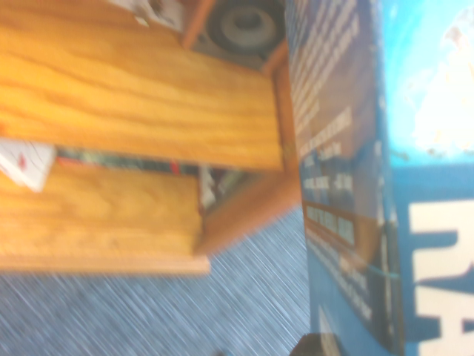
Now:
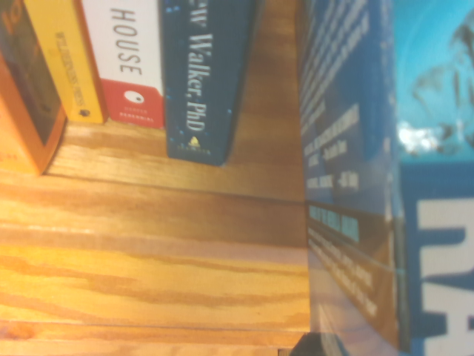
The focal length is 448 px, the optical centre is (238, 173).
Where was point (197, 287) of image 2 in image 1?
[137, 111]
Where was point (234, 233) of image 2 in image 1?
out of view
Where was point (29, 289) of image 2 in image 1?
out of view
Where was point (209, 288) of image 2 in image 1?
[146, 113]
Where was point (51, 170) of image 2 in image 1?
out of view
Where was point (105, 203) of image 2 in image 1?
out of view
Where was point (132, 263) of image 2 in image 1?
[83, 88]
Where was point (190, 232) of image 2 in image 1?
out of view
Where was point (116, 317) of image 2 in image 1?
[72, 124]
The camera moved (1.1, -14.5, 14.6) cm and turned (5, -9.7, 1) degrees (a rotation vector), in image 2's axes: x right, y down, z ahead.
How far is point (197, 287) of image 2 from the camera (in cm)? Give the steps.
Match in image 1: (137, 111)
Lens distortion: small
Corrected for the turn = (137, 111) rotated by (-5, 9.7, -1) degrees = (214, 153)
Shift in y = 153 - 287 = -134 px
Pixels from centre = 153 - 173 = -20 px
Depth = (focal length * move down - pixels from centre * move ahead) / shift = (448 * (-14.5) - (-20) * 14.6) / (-134) = (-6496 - (-292)) / (-134) = -6204 / (-134) = 46.3 cm
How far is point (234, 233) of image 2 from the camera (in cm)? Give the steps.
Match in image 1: out of view, so can't triangulate
Estimated depth ~ 15.5 cm
